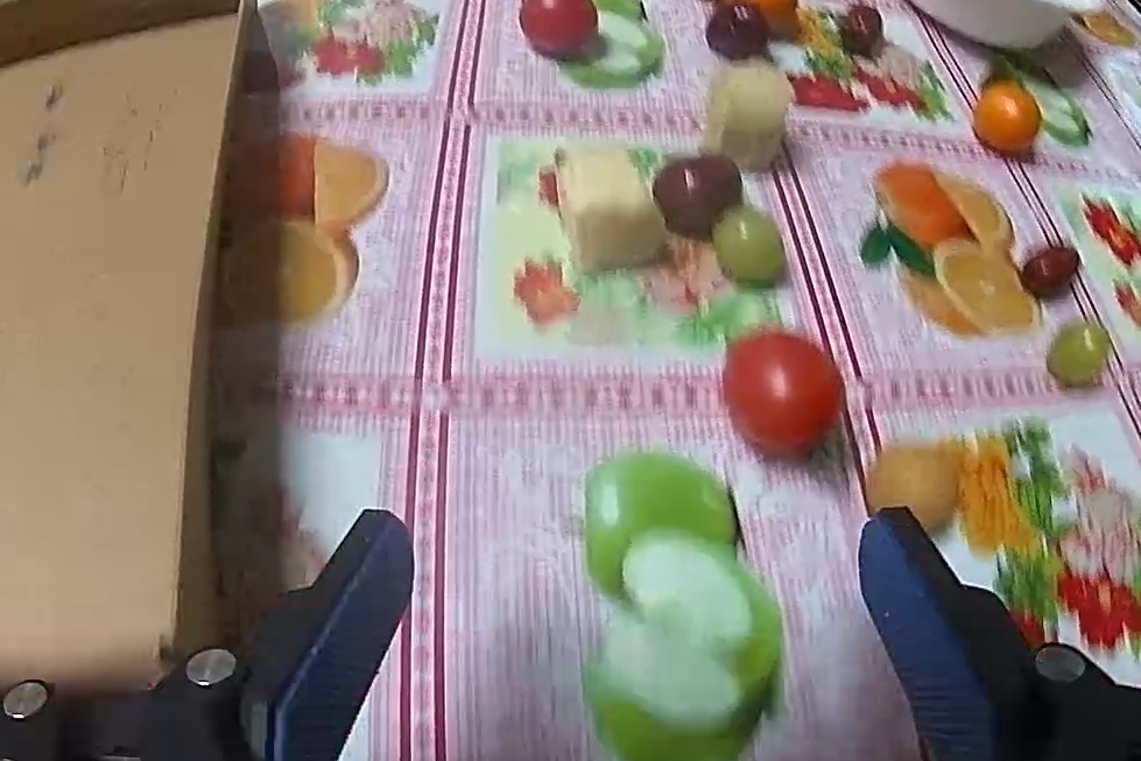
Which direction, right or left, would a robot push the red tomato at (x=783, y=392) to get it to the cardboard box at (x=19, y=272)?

Left.

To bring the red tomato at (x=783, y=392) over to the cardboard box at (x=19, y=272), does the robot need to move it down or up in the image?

Up.

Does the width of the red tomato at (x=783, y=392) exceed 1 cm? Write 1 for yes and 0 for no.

1

